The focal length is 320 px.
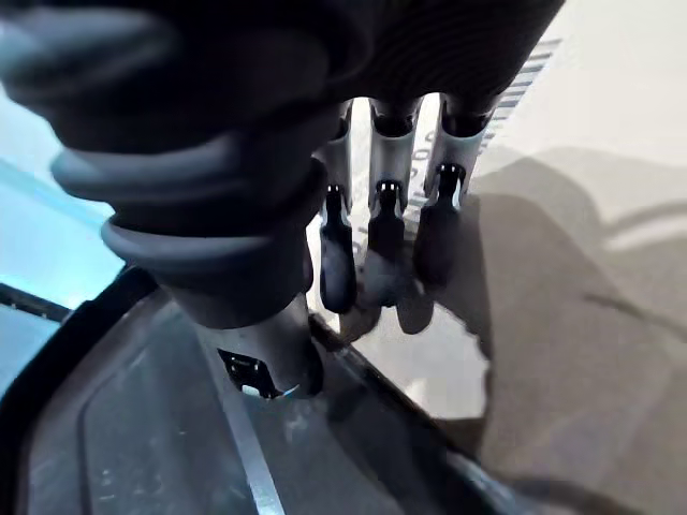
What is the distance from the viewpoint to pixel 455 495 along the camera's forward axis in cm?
10.4

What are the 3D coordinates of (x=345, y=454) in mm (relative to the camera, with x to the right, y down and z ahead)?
(3, 70, 122)

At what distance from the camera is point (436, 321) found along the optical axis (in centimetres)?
13.1

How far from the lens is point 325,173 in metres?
0.074

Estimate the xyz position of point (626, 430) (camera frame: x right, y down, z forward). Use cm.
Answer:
(8.2, 4.6, 9.0)

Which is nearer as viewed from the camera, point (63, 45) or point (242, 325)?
point (63, 45)

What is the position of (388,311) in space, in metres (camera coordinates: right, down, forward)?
(0.023, 0.019, 0.143)

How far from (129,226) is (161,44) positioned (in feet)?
0.112

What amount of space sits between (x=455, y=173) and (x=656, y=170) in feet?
0.224

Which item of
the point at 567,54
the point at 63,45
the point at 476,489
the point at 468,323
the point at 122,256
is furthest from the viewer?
the point at 567,54

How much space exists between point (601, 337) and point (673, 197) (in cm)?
5.5

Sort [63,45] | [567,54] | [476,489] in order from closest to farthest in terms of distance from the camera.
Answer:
[63,45] → [476,489] → [567,54]

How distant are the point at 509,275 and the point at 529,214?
1.10 inches

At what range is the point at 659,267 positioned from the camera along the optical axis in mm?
101

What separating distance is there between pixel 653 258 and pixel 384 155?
0.098 m

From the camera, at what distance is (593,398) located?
0.098 m

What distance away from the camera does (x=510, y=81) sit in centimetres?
8.2

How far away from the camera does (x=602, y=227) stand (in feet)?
0.378

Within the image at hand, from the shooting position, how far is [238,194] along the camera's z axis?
5.6 cm

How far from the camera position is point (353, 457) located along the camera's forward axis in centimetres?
11.9

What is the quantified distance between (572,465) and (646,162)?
10.9cm

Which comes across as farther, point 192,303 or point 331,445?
point 331,445

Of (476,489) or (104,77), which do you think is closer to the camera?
(104,77)
